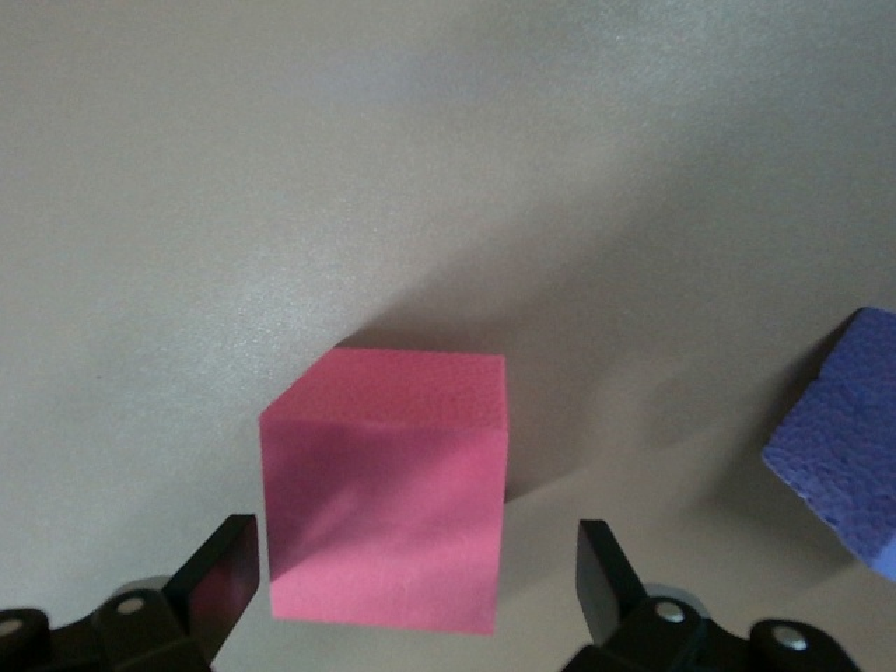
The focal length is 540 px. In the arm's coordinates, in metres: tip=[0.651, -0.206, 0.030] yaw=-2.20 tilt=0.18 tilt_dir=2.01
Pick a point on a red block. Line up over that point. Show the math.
Red block: pixel (385, 487)
Spot straight below the gripper: (418, 547)
Offset right in the picture ≈ -0.003 m
Offset up in the picture ≈ 0.033 m
Picture right, in the arm's axes = (cos(yaw), sin(yaw)) = (cos(-2.20), sin(-2.20)) = (-0.589, -0.808)
Picture up, in the arm's axes = (-sin(yaw), cos(yaw)) = (0.808, -0.589)
Move = offset right · picture right + offset up · picture up = -0.003 · (-0.589, -0.808) + 0.033 · (0.808, -0.589) = (0.028, -0.017) m
Target = tip + move = (0.651, -0.206) + (0.028, -0.017) = (0.679, -0.223) m
Length of the move = √(0.028² + (-0.017)²) = 0.033 m
Lined up before moving (within 0.02 m)? 0.033 ≥ 0.02, so no
